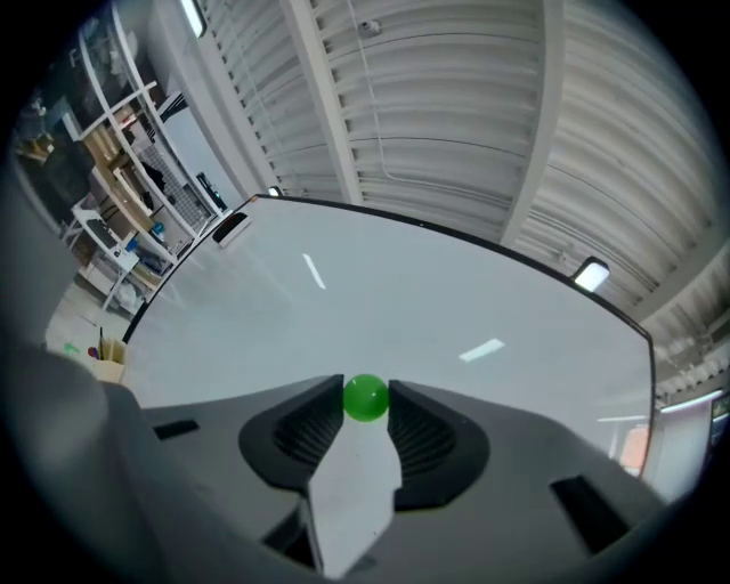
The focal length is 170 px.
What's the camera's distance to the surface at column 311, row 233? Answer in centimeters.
33.3 cm.
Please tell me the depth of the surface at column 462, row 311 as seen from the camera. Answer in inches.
7.8 in.
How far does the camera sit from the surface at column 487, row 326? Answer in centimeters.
18.2 cm.
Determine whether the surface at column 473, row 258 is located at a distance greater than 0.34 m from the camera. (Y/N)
N.
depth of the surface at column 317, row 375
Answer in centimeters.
18.2 cm.
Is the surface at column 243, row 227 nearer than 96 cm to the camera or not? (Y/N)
Y.
